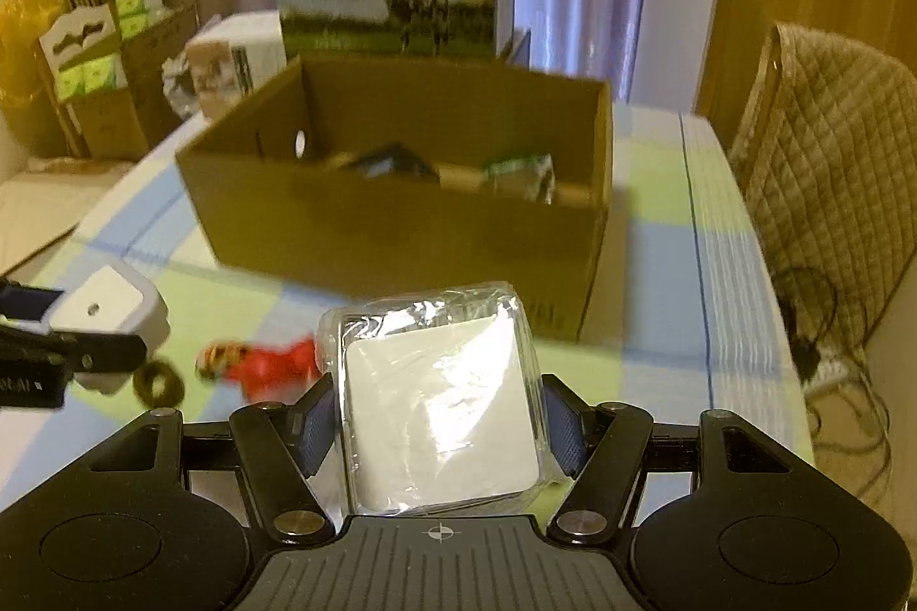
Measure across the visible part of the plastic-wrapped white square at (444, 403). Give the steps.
Actual size ≈ 5.4 cm
Opposite edges: (341, 419), (539, 390)
Size in pixels = √((539 - 341)² + (419 - 390)²) = 200 px
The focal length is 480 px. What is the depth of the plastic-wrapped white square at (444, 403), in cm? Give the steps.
Depth = focal length × actual size / size in pixels = 480 × 5.4 / 200 = 13.0 cm
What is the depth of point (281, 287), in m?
0.416
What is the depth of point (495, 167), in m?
0.495
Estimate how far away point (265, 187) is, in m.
0.337
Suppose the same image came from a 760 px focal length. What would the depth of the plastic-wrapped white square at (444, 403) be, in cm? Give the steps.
Depth = focal length × actual size / size in pixels = 760 × 5.4 / 200 = 20.5 cm
